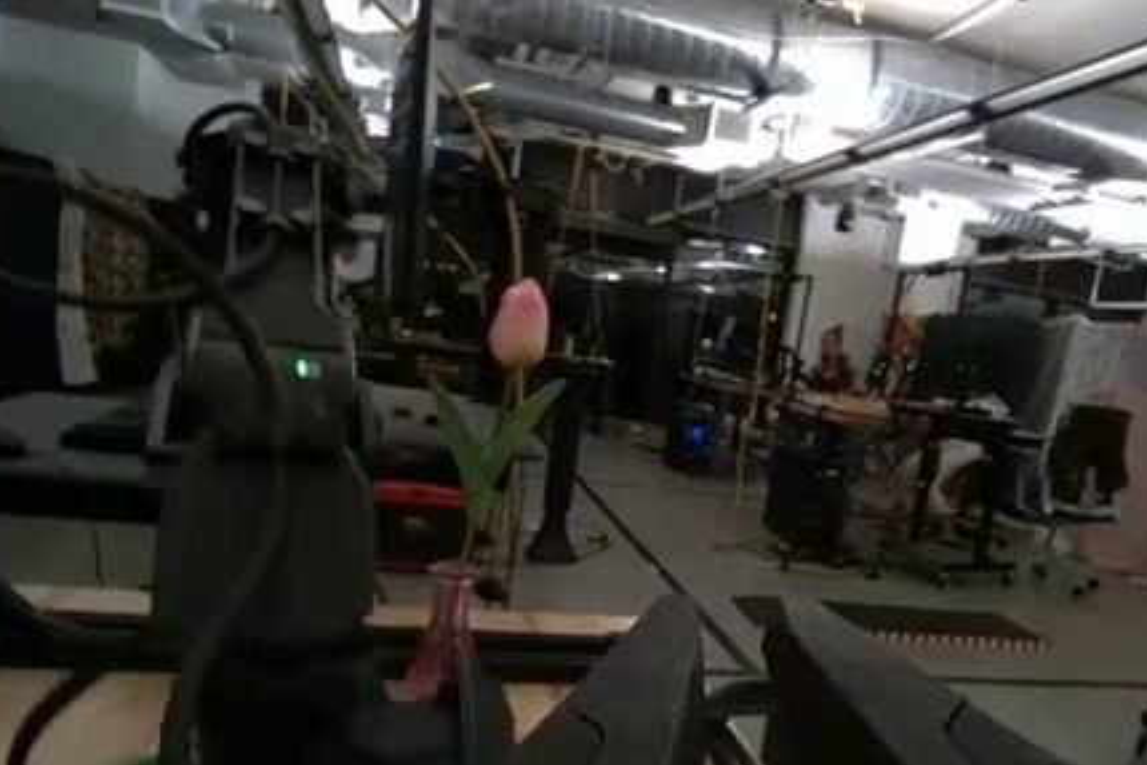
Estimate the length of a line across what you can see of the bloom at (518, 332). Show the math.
Actual size ≈ 4.5 cm
Endpoints: (518, 283), (518, 366)
Size in pixels = 366 - 283 = 83 px
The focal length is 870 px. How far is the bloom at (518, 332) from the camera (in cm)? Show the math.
Distance from the camera = focal length × actual size / size in pixels = 870 × 4.5 / 83 = 47.2 cm
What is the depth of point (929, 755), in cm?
6.5
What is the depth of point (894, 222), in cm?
567.9
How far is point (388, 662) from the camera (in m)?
0.712
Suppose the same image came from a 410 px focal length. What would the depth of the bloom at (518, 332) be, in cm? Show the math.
Distance from the camera = focal length × actual size / size in pixels = 410 × 4.5 / 83 = 22.2 cm
